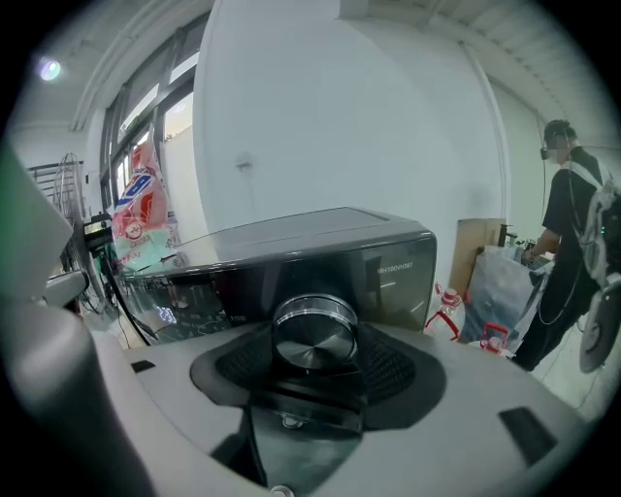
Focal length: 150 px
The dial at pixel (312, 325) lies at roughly 87 millimetres from the camera.
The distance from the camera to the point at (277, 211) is 866 millimetres.
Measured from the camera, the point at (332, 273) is 95 millimetres away.
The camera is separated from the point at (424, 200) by 773 millimetres.
